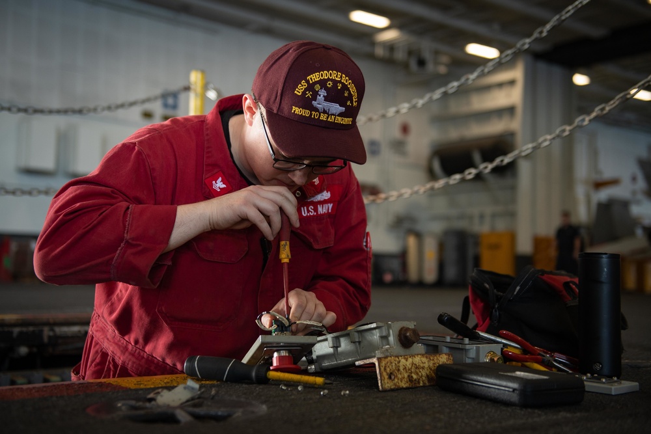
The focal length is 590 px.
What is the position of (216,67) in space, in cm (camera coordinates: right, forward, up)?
(-185, 1003, 254)

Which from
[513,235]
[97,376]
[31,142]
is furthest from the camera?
[513,235]

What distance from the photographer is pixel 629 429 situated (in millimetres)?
807

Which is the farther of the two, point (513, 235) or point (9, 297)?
point (513, 235)

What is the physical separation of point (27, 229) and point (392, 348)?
8.56 metres

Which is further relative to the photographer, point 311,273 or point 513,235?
point 513,235

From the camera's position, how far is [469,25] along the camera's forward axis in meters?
9.62

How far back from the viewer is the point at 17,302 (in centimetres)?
461

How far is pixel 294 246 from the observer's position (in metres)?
1.51

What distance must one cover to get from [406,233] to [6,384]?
10135 mm

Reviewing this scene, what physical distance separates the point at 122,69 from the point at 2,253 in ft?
10.5

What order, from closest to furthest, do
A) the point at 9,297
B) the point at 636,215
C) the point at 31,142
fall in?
the point at 9,297 → the point at 31,142 → the point at 636,215

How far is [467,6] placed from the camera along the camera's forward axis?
9.24 metres

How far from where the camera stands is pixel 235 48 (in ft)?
33.7

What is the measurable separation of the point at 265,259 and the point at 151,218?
353 millimetres

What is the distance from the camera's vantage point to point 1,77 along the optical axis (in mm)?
8055

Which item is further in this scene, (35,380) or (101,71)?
(101,71)

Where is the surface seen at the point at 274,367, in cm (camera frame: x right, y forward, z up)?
(-10, 110, -28)

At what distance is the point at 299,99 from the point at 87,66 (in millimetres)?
8544

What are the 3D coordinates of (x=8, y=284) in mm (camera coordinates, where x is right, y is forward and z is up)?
(-4149, 7738, -887)

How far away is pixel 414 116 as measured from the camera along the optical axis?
40.7 feet

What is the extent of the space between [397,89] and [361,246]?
11.1 m

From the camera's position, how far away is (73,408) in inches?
31.8
